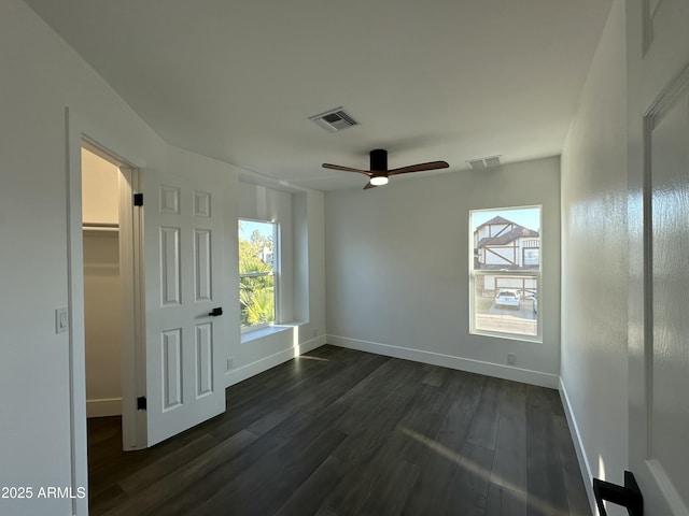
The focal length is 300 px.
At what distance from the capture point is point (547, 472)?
203 centimetres

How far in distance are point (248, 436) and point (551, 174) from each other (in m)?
3.97

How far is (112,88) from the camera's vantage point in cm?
187

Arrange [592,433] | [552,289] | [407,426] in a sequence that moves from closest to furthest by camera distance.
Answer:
[592,433] → [407,426] → [552,289]

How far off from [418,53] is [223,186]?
2.55 meters

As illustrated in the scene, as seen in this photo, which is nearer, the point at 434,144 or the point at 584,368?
the point at 584,368

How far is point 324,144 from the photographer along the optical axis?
111 inches

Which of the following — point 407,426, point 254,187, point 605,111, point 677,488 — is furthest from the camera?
point 254,187

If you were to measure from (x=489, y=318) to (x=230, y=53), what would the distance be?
3.71 meters

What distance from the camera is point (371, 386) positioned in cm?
338

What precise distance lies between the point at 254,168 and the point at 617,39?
3253 millimetres

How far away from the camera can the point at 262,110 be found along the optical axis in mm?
2150

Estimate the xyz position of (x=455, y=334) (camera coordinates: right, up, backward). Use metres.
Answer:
(1.44, -0.99, -3.82)

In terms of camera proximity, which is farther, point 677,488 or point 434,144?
point 434,144

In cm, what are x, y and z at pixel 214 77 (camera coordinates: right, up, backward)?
(-77, 107, -176)

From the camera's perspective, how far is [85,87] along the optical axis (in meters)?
1.63

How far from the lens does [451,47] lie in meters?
1.51

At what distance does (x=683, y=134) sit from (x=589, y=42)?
154 centimetres

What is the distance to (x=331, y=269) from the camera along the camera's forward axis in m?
4.93

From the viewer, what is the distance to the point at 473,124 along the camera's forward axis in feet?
7.87

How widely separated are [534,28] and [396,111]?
0.93 meters

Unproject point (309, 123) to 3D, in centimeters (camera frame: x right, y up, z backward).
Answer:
(-28, 108, -236)

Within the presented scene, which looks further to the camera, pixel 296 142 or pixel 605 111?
pixel 296 142
